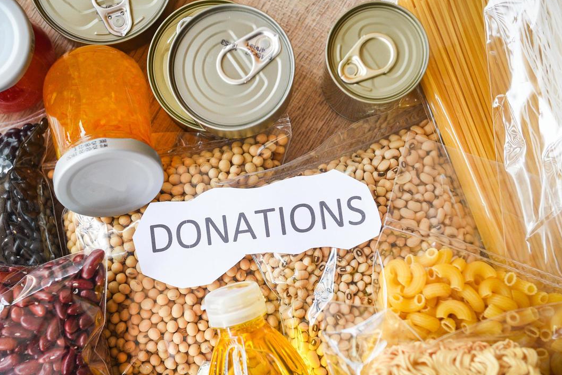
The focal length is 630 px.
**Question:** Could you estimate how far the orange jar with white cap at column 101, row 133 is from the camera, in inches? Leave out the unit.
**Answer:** 13.4

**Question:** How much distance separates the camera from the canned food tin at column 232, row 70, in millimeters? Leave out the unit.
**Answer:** 366

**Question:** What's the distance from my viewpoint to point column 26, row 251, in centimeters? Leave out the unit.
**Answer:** 36.7

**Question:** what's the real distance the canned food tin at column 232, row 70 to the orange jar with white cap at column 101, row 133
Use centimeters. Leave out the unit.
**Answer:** 8.4

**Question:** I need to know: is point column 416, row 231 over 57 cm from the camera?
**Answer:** No.

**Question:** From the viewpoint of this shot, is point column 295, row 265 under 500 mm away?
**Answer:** Yes.

